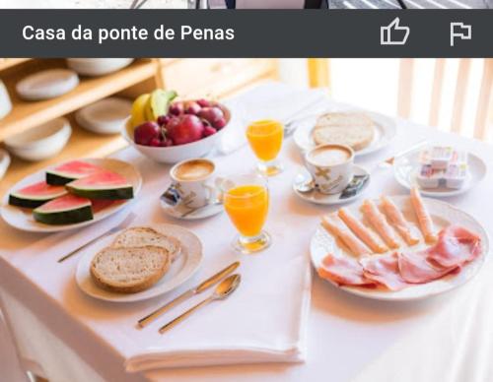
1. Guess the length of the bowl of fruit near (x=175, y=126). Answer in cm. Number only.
20
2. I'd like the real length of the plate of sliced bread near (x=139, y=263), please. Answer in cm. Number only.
21
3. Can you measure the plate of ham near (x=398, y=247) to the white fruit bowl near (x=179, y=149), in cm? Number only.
51
